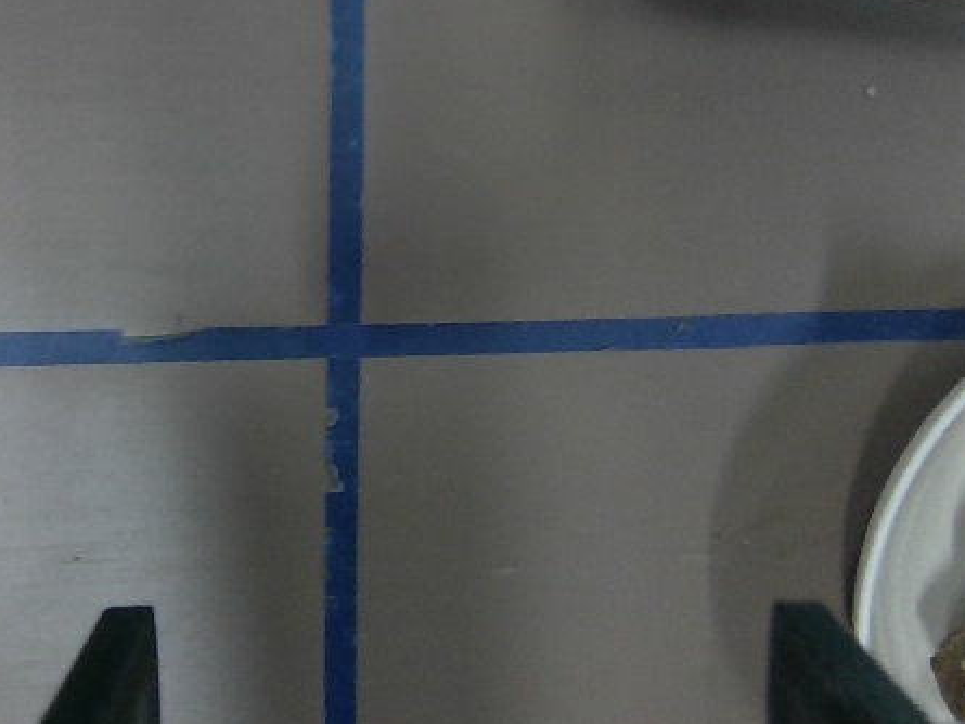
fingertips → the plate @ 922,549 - 22.6 centimetres
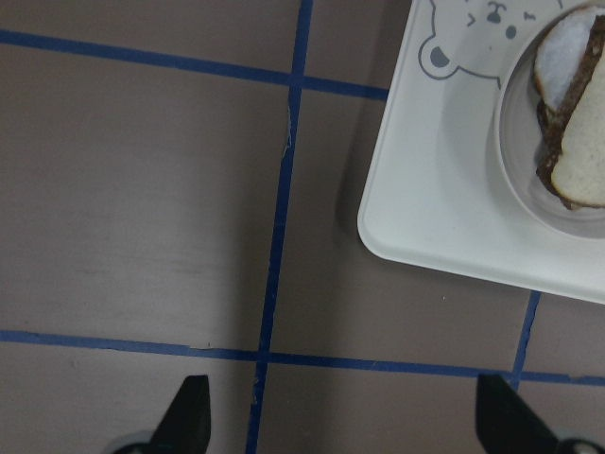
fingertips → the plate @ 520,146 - 30.5 centimetres
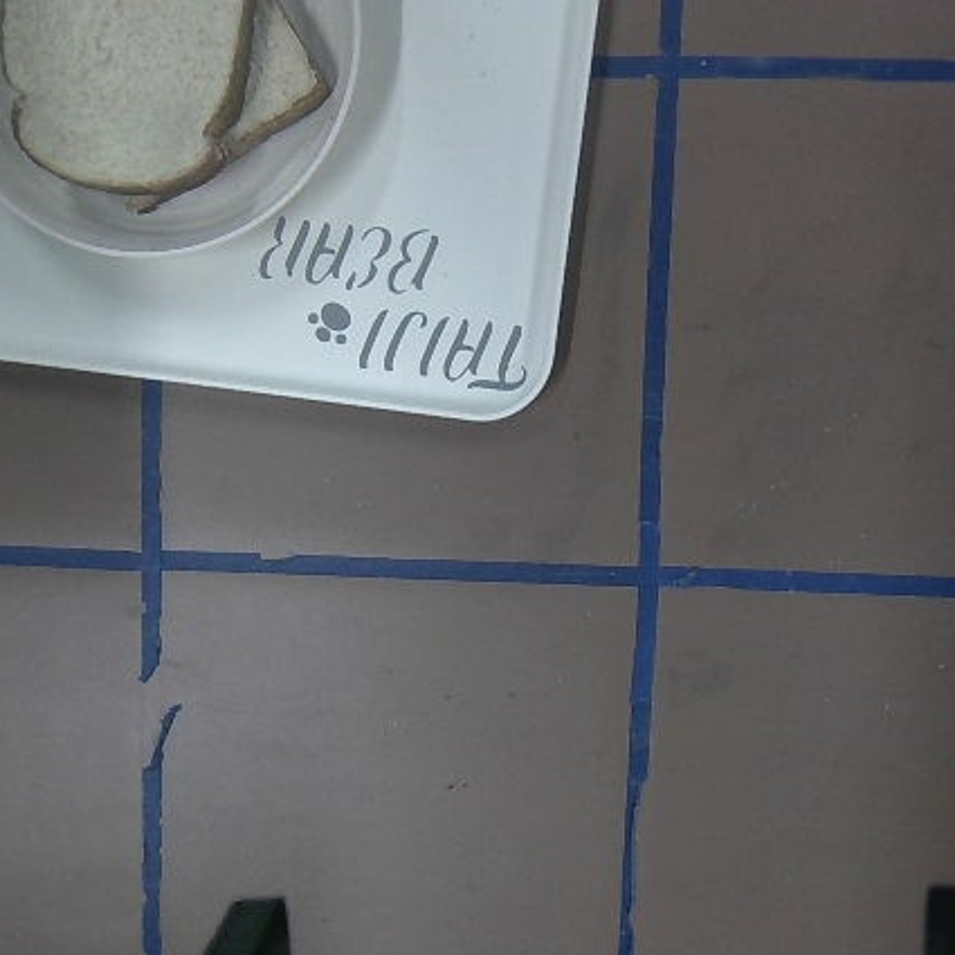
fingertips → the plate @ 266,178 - 43.2 centimetres
